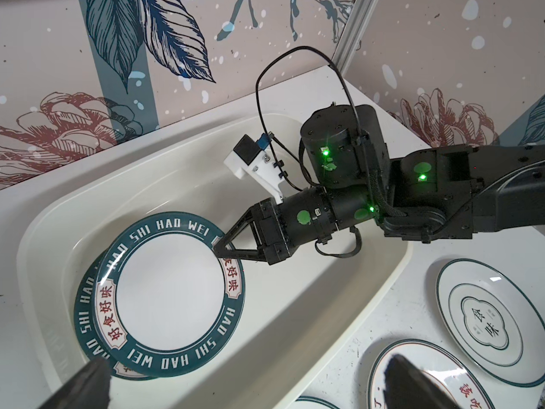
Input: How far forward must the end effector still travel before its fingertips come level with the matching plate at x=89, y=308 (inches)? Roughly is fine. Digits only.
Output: 8
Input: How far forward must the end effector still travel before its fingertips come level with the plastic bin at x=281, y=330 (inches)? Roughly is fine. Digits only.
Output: 9
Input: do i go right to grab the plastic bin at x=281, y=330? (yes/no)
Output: yes
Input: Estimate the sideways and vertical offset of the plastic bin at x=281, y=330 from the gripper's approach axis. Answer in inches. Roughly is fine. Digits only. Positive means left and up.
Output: -2, -9
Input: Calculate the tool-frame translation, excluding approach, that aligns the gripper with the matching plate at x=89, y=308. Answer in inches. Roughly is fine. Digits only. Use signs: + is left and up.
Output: +7, -7
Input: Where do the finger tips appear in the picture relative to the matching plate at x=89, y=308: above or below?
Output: below
